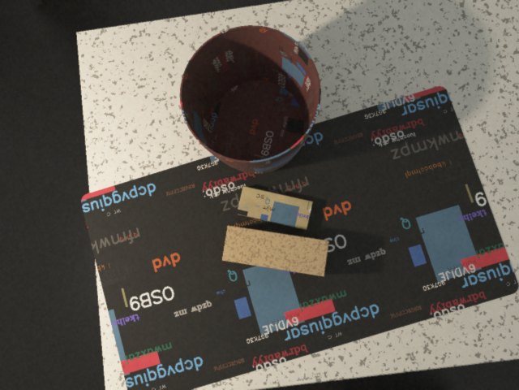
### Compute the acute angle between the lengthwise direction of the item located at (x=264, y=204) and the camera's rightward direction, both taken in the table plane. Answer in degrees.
13 degrees.

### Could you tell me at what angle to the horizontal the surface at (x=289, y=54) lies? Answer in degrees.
87 degrees.

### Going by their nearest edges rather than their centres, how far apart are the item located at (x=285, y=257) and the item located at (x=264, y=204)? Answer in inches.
0.5 inches.

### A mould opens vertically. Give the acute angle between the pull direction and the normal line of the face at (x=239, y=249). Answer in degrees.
0 degrees.

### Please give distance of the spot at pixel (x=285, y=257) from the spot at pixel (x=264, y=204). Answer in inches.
4.0 inches.

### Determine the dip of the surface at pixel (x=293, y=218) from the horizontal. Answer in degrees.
0 degrees.

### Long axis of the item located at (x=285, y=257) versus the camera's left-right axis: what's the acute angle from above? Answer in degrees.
9 degrees.

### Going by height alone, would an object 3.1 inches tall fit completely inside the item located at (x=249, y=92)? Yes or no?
Yes.

